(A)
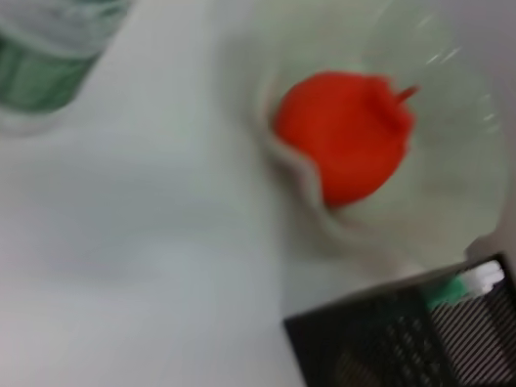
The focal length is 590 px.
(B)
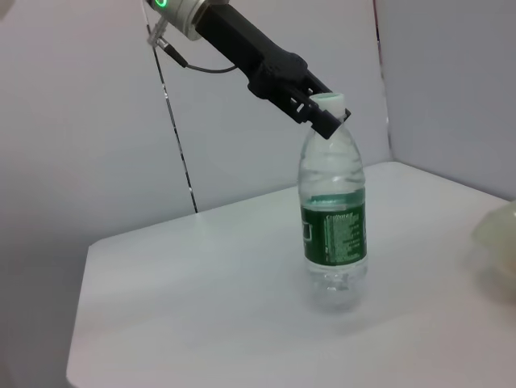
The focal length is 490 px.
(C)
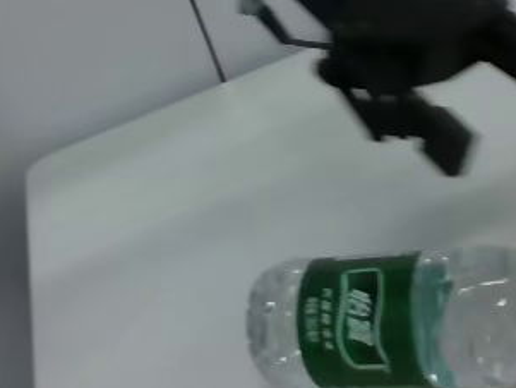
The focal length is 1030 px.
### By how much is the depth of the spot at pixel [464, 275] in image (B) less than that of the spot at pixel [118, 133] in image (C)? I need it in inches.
15 inches.

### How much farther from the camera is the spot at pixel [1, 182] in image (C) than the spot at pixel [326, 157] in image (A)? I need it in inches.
22 inches.

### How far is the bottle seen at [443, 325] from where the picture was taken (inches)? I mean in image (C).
About 17 inches.

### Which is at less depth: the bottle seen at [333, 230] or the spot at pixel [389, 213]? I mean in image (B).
The bottle seen at [333, 230].

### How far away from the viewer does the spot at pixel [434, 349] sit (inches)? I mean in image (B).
About 17 inches.

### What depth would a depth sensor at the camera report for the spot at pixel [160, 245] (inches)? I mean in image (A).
About 13 inches.

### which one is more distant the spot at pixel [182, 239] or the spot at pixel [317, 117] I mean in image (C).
The spot at pixel [317, 117].

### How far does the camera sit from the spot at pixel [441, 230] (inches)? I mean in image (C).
About 23 inches.

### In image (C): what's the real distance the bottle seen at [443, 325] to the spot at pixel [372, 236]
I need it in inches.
About 7 inches.

